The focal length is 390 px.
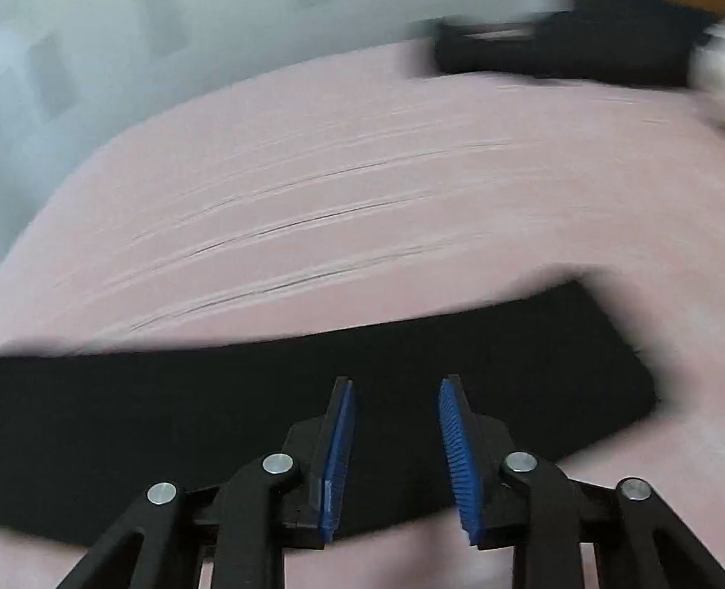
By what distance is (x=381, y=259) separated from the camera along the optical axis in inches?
11.46

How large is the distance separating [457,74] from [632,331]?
654mm

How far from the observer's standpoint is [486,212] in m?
0.32

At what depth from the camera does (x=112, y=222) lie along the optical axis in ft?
1.53

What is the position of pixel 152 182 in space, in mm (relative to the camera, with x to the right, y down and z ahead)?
(-333, -174, 536)

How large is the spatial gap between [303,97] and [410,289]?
618mm

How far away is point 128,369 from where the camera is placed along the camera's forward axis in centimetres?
25.6

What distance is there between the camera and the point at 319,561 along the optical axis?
0.15 meters

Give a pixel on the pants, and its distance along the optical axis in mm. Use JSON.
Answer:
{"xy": [280, 393], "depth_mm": 224}

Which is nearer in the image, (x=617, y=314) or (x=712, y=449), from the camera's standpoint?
(x=712, y=449)

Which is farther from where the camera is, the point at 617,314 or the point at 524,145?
the point at 524,145

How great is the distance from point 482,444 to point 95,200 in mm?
729

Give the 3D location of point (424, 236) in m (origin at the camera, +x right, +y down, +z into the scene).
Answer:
(0.049, -0.046, 0.306)

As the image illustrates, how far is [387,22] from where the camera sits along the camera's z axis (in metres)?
1.65

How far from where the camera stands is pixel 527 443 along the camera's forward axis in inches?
6.95

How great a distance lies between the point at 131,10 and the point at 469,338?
2.20 m

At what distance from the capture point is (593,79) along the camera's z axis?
23.49 inches

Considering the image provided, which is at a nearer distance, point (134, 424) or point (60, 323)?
point (134, 424)
